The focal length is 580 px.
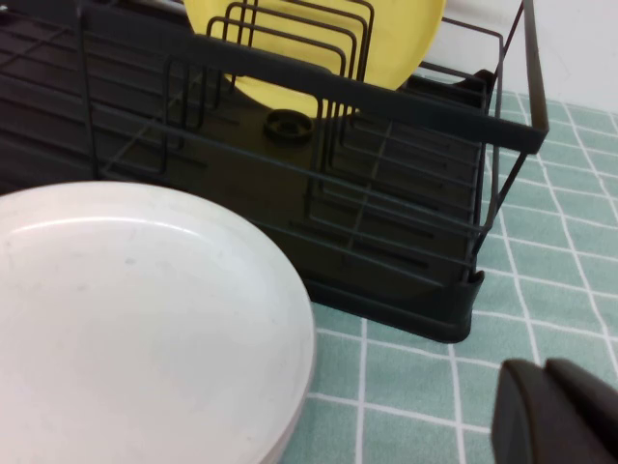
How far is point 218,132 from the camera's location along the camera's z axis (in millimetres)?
407

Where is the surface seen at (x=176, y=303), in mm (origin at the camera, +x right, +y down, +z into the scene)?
(-58, 30, 271)

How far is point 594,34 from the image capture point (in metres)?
0.477

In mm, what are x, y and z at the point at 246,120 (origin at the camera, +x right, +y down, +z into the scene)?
(-39, -86, 423)

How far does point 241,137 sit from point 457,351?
209 millimetres

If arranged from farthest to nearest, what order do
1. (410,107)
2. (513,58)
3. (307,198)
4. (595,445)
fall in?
1. (513,58)
2. (307,198)
3. (410,107)
4. (595,445)

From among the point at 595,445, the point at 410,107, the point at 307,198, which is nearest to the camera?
the point at 595,445

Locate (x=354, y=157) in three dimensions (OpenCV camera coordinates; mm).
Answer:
(38, -58, 411)

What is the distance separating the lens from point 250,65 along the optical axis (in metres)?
0.246

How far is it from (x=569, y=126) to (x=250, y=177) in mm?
286

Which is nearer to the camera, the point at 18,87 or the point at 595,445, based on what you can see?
the point at 595,445

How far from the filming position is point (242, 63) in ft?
0.810

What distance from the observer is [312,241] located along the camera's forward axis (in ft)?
1.065

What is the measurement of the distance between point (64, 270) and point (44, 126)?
0.141 meters

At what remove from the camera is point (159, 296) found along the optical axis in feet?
0.894

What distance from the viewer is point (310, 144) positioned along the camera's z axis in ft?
1.359

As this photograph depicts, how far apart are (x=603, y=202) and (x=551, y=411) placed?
14.60 inches

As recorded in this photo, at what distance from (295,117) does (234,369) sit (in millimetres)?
236

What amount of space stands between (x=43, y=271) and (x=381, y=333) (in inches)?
6.47

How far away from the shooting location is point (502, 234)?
0.370 meters

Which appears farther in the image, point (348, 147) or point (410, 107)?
point (348, 147)

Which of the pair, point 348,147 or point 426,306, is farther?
point 348,147

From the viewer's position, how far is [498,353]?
29.6 cm
